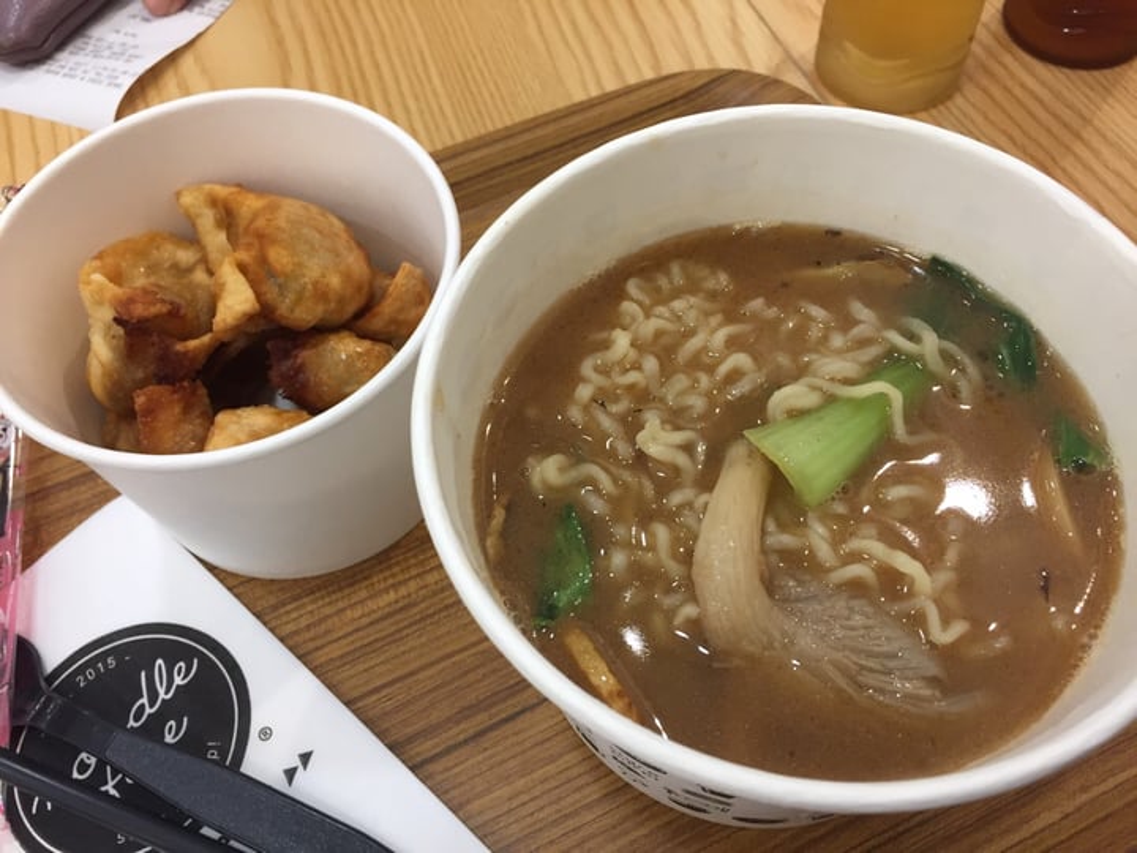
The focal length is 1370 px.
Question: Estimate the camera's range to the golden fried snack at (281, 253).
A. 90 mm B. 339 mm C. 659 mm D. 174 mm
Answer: B

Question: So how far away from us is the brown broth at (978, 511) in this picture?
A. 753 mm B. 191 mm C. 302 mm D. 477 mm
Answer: C

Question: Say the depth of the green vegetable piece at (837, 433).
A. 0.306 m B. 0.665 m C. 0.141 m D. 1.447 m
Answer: A

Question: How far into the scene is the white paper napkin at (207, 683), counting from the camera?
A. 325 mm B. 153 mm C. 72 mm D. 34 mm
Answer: A

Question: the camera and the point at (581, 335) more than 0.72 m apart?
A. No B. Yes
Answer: A

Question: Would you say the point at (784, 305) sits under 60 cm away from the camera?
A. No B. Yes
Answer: B

